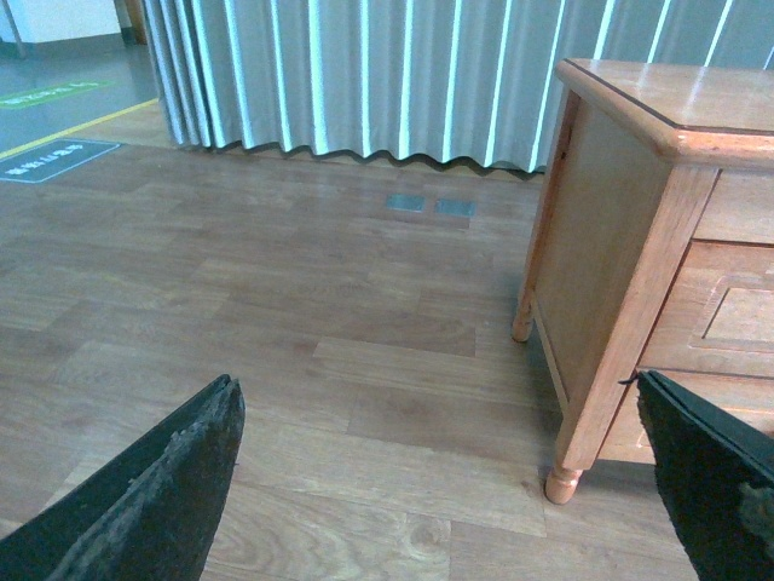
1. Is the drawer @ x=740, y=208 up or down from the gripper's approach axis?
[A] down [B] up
[A] down
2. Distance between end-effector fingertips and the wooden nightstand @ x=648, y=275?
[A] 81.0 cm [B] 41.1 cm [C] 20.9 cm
[B] 41.1 cm
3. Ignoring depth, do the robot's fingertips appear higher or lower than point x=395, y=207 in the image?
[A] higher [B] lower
[B] lower
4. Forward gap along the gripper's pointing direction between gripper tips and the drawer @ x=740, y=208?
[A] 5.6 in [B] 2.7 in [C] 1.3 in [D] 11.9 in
[D] 11.9 in
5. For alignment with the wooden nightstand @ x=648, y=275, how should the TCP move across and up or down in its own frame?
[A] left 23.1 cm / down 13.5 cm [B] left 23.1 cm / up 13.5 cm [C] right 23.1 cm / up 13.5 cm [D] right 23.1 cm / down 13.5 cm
[D] right 23.1 cm / down 13.5 cm
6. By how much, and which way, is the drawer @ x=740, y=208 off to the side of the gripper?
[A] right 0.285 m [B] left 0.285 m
[A] right 0.285 m
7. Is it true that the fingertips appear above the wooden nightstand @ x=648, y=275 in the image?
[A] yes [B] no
[B] no
